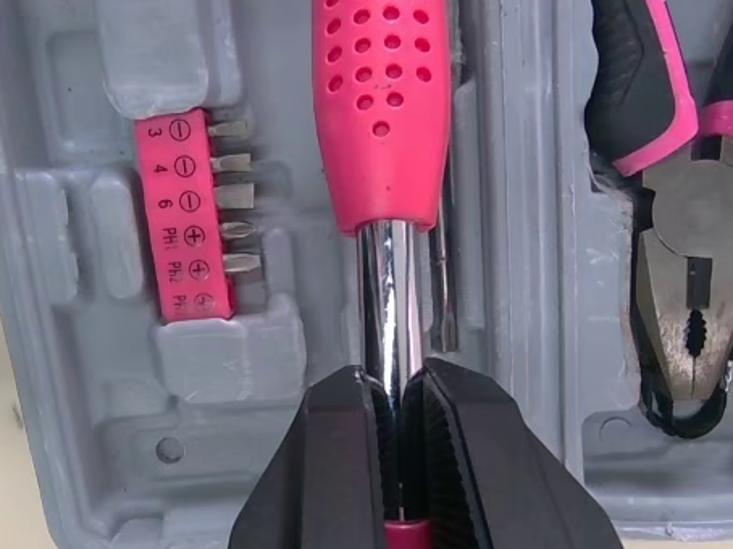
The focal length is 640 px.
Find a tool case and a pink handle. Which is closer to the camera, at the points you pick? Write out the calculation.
Tool case: at (159, 415), depth ≈ 15.7 cm
Pink handle: at (381, 76), depth ≈ 9.8 cm
Comparison: 9.8 < 15.7
Closer: pink handle
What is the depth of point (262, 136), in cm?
14.2
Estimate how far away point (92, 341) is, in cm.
15.4
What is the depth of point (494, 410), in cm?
7.7
